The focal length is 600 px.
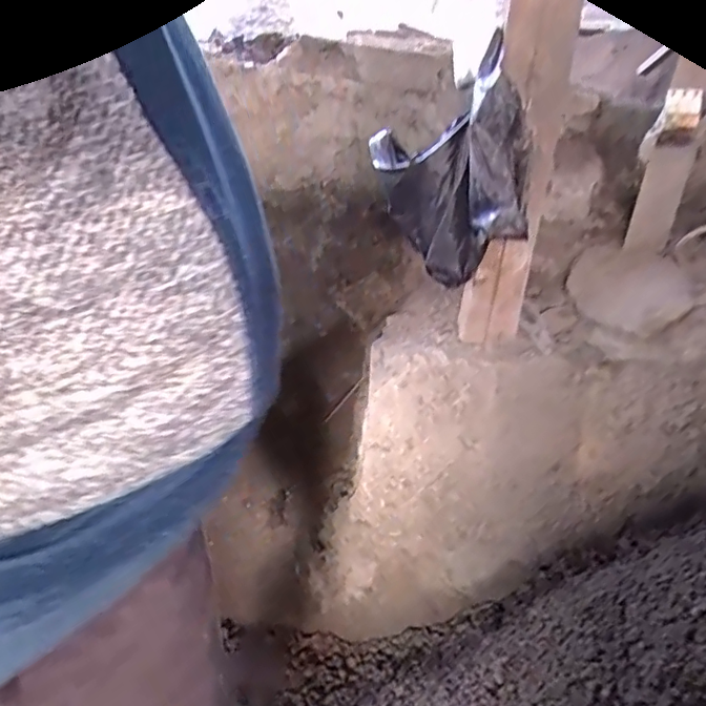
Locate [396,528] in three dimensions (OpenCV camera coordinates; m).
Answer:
(0.078, 0.313, 1.068)

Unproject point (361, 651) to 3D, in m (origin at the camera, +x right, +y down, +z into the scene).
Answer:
(0.017, 0.571, 1.145)

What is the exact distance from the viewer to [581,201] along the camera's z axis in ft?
3.58

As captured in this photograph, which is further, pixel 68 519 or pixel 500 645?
pixel 500 645

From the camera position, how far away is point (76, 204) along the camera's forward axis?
5.54 inches

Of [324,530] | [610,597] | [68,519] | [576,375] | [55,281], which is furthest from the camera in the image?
[324,530]

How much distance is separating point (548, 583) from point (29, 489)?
1.04 m

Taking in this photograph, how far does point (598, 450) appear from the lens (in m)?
1.01

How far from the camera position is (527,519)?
3.488ft

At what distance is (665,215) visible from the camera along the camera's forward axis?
934 millimetres

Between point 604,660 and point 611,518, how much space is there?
0.25 m

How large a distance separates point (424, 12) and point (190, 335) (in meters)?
1.16

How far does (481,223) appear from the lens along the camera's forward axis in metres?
0.88

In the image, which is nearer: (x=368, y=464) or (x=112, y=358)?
(x=112, y=358)

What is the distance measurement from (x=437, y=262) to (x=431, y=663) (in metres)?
0.70

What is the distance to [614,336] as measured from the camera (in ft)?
3.48

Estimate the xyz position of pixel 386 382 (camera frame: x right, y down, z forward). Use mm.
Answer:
(58, 52, 1048)

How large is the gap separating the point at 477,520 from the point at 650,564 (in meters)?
0.28

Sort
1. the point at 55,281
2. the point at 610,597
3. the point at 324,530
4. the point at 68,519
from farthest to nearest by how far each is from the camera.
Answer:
the point at 324,530 → the point at 610,597 → the point at 68,519 → the point at 55,281

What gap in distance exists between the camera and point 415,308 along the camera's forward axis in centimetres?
121.8

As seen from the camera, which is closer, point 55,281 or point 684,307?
point 55,281

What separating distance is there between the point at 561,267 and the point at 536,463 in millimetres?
375

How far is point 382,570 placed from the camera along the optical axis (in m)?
1.11
